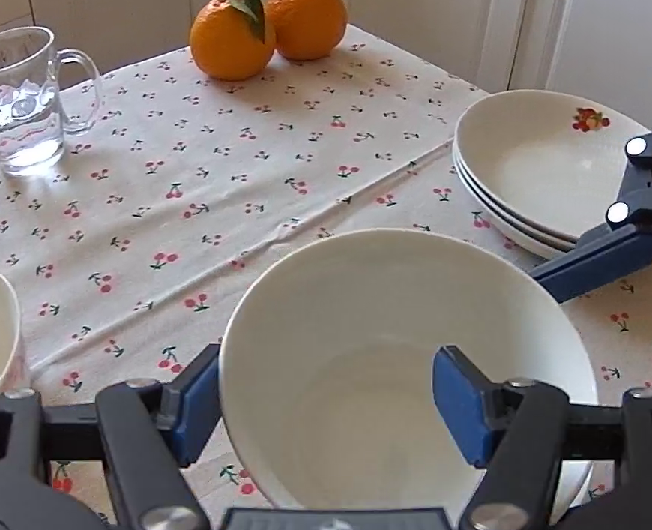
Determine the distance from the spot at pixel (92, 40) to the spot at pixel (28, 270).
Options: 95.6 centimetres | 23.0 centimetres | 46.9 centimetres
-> 95.6 centimetres
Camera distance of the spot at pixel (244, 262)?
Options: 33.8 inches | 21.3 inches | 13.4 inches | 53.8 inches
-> 13.4 inches
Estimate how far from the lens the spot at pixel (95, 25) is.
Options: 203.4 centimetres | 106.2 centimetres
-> 106.2 centimetres
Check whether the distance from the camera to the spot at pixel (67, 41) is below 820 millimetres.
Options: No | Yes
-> No
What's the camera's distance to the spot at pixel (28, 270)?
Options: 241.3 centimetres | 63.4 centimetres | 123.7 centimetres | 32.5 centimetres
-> 32.5 centimetres
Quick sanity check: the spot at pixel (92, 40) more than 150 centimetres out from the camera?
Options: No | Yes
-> No
